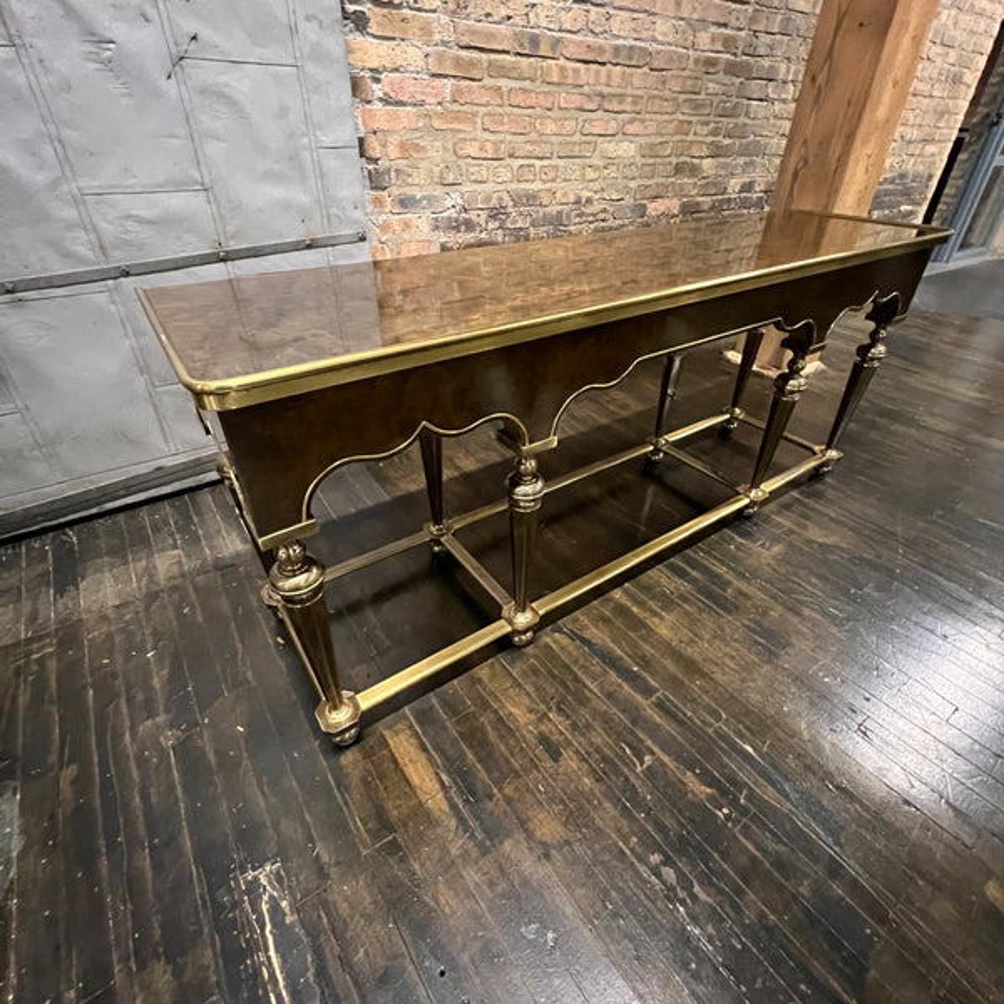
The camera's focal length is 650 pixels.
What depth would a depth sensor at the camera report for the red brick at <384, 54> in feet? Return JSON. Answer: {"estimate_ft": 6.2}
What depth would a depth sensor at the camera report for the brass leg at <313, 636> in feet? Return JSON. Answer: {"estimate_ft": 4.0}
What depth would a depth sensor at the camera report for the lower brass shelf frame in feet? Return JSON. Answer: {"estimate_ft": 5.6}
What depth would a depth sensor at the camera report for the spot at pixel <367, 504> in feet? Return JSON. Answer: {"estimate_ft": 7.0}
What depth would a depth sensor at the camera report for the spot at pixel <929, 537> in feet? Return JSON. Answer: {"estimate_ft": 6.5}
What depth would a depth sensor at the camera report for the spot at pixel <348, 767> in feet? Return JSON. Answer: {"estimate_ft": 4.4}
